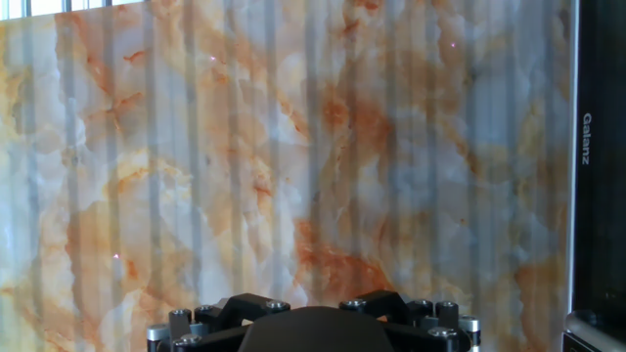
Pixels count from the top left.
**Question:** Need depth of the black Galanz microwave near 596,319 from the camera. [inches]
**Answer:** About 14.9 in.

